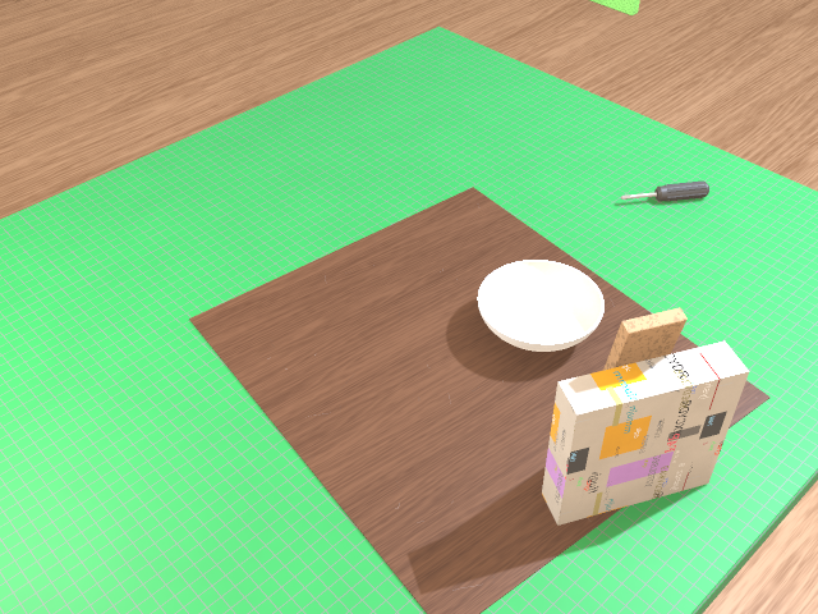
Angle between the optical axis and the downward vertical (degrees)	47
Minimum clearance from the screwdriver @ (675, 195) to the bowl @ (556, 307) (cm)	18
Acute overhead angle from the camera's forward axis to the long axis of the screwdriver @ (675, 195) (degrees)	83
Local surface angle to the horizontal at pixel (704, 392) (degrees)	90
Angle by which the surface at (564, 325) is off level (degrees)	0
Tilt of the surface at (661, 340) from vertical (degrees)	10
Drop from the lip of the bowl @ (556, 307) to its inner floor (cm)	3
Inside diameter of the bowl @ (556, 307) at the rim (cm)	11
